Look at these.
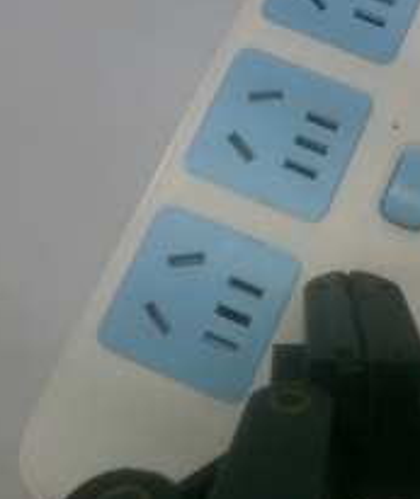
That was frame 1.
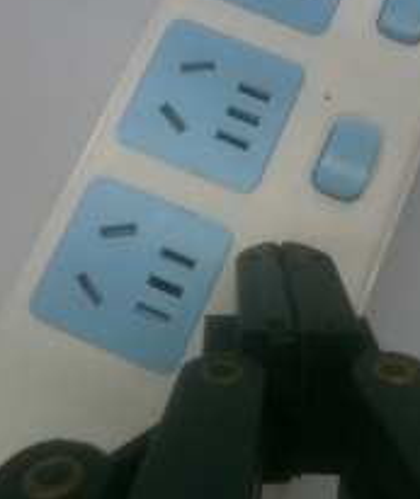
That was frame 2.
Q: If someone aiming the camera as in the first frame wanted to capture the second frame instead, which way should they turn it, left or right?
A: Right.
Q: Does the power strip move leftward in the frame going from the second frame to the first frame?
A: No.
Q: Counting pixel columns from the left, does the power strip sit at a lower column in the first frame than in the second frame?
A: No.
